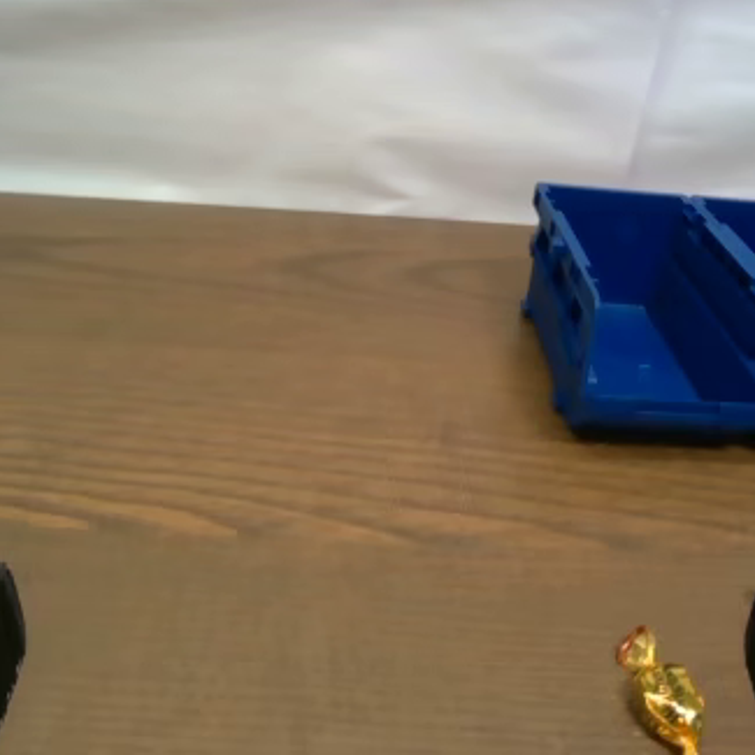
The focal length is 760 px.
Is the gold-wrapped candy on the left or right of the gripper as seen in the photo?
Right.
